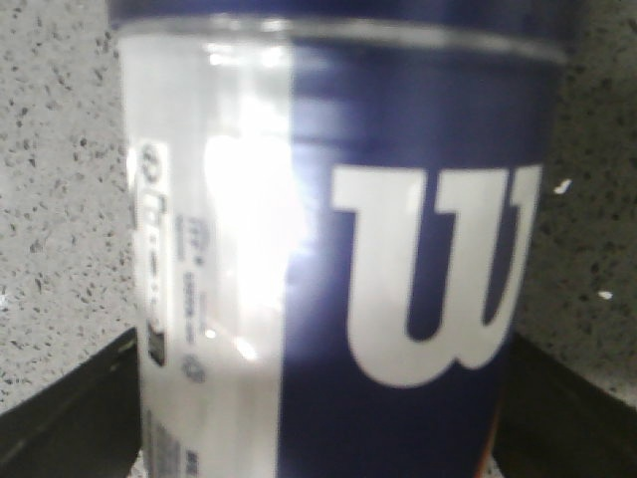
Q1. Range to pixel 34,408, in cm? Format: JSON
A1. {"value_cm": 7.9}

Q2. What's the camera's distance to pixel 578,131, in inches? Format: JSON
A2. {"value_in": 4.8}

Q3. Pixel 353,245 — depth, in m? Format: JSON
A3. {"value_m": 0.061}

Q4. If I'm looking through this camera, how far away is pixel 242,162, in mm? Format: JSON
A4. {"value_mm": 60}

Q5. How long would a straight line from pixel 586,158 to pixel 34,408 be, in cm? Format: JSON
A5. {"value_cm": 12.9}

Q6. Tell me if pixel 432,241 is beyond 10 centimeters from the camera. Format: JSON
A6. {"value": false}

